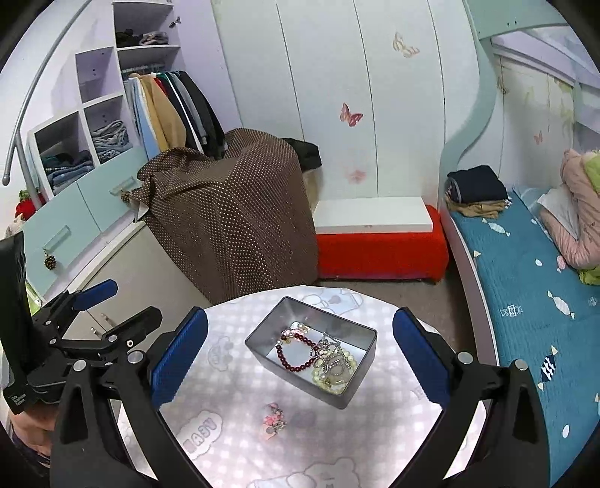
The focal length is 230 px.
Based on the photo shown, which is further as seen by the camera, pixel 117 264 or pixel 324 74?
pixel 324 74

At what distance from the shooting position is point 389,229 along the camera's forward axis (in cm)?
106.4

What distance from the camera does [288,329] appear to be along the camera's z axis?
34.6 cm

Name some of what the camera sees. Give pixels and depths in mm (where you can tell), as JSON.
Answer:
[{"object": "dark red bead bracelet", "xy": [296, 355]}, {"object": "pale bead bracelet", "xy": [334, 375]}, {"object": "grey metal tin", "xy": [360, 370], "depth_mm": 228}, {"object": "blue cover", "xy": [525, 293]}, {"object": "red bench", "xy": [383, 252], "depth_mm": 1105}, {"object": "round table", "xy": [233, 443]}]

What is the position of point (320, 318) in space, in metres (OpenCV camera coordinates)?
(0.027, 0.100, 0.305)

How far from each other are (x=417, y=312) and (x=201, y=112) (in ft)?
5.067

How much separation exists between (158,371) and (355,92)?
49.96 inches

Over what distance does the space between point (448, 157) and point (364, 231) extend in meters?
0.645

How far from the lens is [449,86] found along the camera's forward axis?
30.79 inches

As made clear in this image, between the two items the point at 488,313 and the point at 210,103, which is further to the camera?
the point at 210,103

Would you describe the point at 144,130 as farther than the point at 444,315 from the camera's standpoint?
No

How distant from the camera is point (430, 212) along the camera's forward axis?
1149 millimetres

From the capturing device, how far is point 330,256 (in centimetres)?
120.4

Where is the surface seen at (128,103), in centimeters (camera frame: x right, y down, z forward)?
(-77.1, -63.0, 67.3)

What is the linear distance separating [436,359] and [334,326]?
24.3 centimetres

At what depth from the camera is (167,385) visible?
0.062 meters

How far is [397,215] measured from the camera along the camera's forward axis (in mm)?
1103

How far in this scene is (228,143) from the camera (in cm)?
112.8
